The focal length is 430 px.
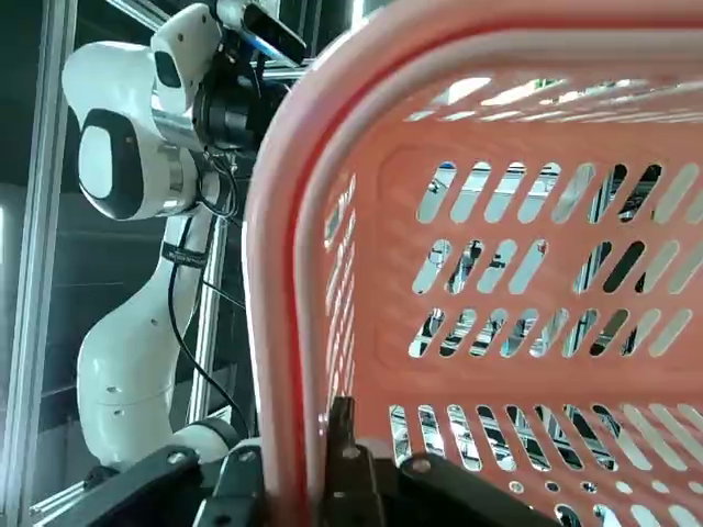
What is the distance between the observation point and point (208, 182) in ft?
1.550

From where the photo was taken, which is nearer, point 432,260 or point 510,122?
point 510,122

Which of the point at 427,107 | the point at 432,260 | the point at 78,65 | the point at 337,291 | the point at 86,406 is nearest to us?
the point at 337,291

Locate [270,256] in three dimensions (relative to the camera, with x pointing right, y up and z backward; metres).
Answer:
(-0.015, 0.002, -0.079)

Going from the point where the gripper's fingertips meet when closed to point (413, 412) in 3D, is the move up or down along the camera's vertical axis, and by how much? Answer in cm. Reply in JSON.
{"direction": "down", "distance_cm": 2.9}

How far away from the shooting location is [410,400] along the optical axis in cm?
25.0

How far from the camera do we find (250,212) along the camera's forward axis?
78 mm

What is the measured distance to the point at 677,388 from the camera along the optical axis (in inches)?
9.85

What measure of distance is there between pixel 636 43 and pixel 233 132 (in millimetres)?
341

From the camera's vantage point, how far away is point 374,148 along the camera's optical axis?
0.217m

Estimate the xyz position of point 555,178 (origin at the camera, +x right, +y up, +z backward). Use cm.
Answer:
(10.6, 4.6, -22.1)

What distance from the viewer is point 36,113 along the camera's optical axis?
2.574 feet

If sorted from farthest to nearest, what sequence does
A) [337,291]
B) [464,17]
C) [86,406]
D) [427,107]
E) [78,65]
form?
1. [86,406]
2. [78,65]
3. [427,107]
4. [337,291]
5. [464,17]

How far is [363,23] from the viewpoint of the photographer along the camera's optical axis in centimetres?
7.3

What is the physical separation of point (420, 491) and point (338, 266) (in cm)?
10.1

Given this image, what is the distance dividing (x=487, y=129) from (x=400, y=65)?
0.158m

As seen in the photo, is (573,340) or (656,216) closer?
(656,216)

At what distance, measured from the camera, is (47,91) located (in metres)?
0.783

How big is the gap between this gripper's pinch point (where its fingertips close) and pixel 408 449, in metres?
0.079

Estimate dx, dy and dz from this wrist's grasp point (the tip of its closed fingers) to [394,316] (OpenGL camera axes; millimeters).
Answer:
(33, 25, -90)

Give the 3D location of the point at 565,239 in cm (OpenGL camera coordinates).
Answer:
(11.5, 1.4, -22.9)

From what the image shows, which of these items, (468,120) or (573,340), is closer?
(468,120)

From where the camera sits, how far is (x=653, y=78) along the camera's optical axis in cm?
8.4

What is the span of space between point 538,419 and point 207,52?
369mm

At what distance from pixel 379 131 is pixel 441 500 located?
0.558 feet

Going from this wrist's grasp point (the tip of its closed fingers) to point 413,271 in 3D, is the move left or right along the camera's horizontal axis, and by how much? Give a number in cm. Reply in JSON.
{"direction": "right", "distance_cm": 4.2}

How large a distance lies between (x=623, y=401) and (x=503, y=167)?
155 millimetres
